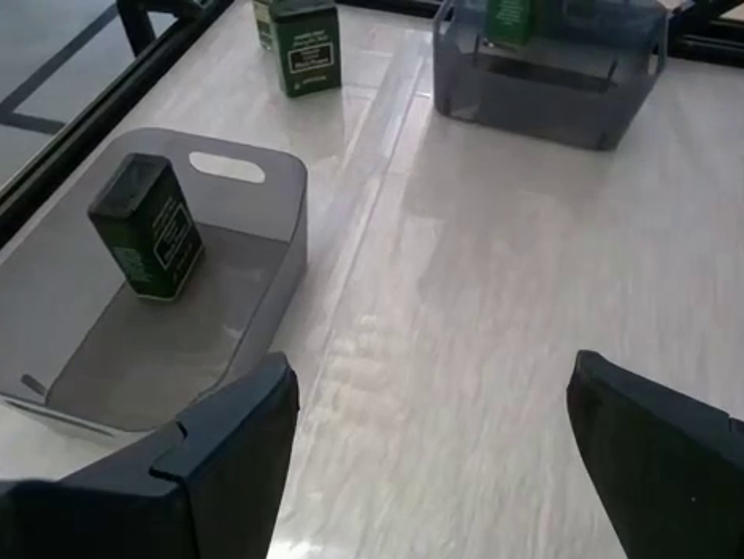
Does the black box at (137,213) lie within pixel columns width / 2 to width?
no

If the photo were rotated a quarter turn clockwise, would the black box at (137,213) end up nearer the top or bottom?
top

